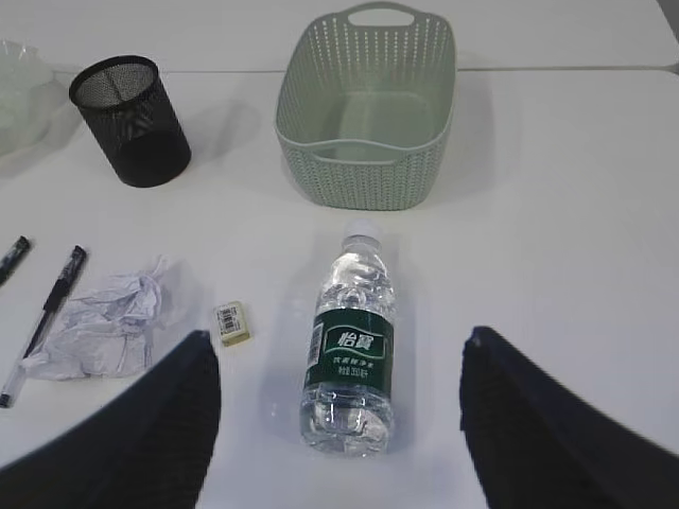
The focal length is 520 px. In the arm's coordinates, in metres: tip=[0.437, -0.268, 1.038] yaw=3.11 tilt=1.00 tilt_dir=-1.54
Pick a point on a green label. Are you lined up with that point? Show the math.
Green label: pixel (352, 339)
Going straight down, the gripper lands at: (370, 490)
Gap right in the image ≈ -0.006 m
Gap up in the image ≈ 0.085 m
Image right, in the arm's axes = (cos(yaw), sin(yaw)) = (cos(3.11), sin(3.11)) = (-1.000, 0.032)
Image up, in the arm's axes = (-sin(yaw), cos(yaw)) = (-0.032, -1.000)
Move = gap right · image right + gap up · image up = -0.006 · (-1.000, 0.032) + 0.085 · (-0.032, -1.000) = (0.003, -0.085) m
New position = tip + move = (0.437, -0.268) + (0.003, -0.085) = (0.440, -0.353) m
Length of the move = √(0.003² + (-0.085)²) = 0.085 m
Lined up (within 0.02 m)? 0.085 ≥ 0.02, so no
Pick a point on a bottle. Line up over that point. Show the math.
Bottle: pixel (345, 408)
Going straight down, the gripper lands at: (370, 490)
Gap right in the image ≈ -0.012 m
Gap up in the image ≈ 0.041 m
Image right, in the arm's axes = (cos(yaw), sin(yaw)) = (cos(3.11), sin(3.11)) = (-1.000, 0.032)
Image up, in the arm's axes = (-sin(yaw), cos(yaw)) = (-0.032, -1.000)
Move = gap right · image right + gap up · image up = -0.012 · (-1.000, 0.032) + 0.041 · (-0.032, -1.000) = (0.011, -0.041) m
New position = tip + move = (0.437, -0.268) + (0.011, -0.041) = (0.448, -0.309) m
Length of the move = √(0.011² + (-0.041)²) = 0.042 m
Lined up already (within 0.02 m)? 0.042 ≥ 0.02, so no
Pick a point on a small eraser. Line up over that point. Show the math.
Small eraser: pixel (231, 323)
Going straight down, the gripper lands at: (370, 490)
Gap right in the image ≈ -0.105 m
Gap up in the image ≈ 0.124 m
Image right, in the arm's axes = (cos(yaw), sin(yaw)) = (cos(3.11), sin(3.11)) = (-1.000, 0.032)
Image up, in the arm's axes = (-sin(yaw), cos(yaw)) = (-0.032, -1.000)
Move = gap right · image right + gap up · image up = -0.105 · (-1.000, 0.032) + 0.124 · (-0.032, -1.000) = (0.101, -0.127) m
New position = tip + move = (0.437, -0.268) + (0.101, -0.127) = (0.538, -0.395) m
Length of the move = √(0.101² + (-0.127)²) = 0.162 m
Lined up already (within 0.02 m)? 0.162 ≥ 0.02, so no
